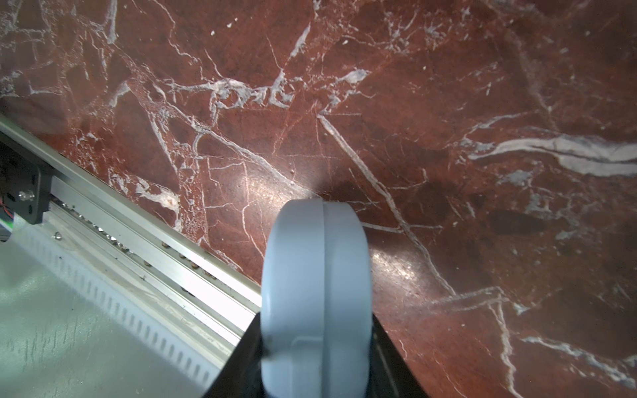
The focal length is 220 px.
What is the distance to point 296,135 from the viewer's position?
16.4cm

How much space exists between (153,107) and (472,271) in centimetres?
27.6

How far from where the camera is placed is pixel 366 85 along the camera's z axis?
0.145 m

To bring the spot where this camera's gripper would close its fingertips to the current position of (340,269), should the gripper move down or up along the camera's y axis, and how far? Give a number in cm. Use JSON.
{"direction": "up", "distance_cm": 2.6}

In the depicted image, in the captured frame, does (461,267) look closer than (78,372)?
Yes

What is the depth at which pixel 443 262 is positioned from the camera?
0.148m

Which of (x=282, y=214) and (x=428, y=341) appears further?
(x=428, y=341)

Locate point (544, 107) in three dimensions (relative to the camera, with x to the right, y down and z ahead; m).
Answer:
(0.126, -0.045, 0.122)

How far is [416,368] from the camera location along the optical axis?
164 mm

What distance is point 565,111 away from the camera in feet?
0.392

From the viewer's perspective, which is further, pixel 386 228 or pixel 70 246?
pixel 70 246

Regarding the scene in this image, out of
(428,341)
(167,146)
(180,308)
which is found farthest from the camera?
(180,308)

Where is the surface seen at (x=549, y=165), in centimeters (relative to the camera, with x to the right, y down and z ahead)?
(13.2, -1.6, 12.5)

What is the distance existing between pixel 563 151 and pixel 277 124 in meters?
0.171

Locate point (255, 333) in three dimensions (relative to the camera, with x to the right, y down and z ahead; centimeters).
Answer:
(-2.0, 4.6, 8.0)

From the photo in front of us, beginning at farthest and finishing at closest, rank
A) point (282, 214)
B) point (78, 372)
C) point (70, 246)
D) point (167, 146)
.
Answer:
1. point (78, 372)
2. point (70, 246)
3. point (167, 146)
4. point (282, 214)

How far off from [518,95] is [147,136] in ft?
0.908

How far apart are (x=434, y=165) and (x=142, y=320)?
0.307 metres

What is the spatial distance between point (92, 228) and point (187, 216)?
136 mm

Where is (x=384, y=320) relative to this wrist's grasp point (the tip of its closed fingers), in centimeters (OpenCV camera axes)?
(5.2, 3.5, 7.0)

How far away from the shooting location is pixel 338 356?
0.076 meters

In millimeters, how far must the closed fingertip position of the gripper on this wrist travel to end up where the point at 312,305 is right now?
26

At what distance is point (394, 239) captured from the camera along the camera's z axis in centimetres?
15.5

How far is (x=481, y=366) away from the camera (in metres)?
0.151

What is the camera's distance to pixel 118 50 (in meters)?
0.199

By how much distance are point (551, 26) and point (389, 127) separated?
0.089 meters

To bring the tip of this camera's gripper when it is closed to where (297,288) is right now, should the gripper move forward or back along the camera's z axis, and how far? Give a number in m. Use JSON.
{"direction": "back", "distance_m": 0.019}
